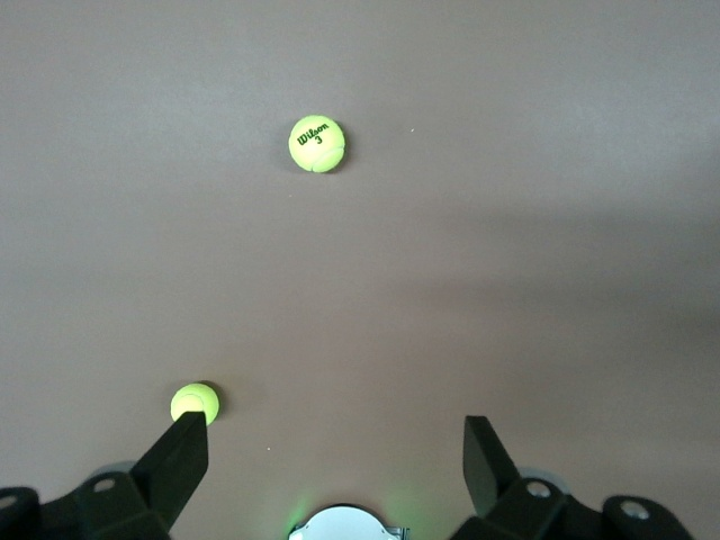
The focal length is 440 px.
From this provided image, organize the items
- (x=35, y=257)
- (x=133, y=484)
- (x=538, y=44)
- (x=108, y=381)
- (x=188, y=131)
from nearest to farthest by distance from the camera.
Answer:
(x=133, y=484)
(x=538, y=44)
(x=188, y=131)
(x=35, y=257)
(x=108, y=381)

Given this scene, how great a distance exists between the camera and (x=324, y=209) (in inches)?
23.56

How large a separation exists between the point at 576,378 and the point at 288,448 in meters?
0.459

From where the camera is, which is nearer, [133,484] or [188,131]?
[133,484]

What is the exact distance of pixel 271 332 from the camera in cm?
64.7

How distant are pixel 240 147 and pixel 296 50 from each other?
14.4 centimetres

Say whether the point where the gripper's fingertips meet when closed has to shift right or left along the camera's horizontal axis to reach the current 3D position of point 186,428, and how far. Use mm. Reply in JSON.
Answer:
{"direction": "left", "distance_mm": 46}

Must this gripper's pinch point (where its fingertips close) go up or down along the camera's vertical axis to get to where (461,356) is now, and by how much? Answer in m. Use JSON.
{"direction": "down", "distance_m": 0.058}

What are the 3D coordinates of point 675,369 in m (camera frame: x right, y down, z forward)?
(0.464, 0.141, 0.642)

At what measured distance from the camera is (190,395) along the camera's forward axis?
0.630m

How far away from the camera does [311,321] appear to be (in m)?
0.640

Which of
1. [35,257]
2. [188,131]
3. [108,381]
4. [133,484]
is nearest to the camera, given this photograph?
[133,484]

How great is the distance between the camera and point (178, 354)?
66.1cm

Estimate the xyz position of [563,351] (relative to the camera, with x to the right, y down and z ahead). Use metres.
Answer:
(0.294, 0.113, 0.640)

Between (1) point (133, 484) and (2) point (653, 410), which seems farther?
(2) point (653, 410)

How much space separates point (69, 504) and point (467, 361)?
595 mm

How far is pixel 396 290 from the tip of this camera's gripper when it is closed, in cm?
46.5

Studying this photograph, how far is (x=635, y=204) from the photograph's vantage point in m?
0.583

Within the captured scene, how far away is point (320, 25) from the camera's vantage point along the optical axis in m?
0.540

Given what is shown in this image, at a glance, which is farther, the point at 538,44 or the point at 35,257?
the point at 35,257

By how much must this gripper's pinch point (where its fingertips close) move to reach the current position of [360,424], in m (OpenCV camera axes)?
(0.006, 0.172, 0.516)

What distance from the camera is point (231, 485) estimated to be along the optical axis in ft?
2.357

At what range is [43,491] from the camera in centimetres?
73.2

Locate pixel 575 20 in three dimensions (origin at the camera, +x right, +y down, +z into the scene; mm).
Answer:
(260, -312, 530)

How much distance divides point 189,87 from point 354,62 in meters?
0.217

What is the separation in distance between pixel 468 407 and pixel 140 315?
0.515 m

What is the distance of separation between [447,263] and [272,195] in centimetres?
25.9
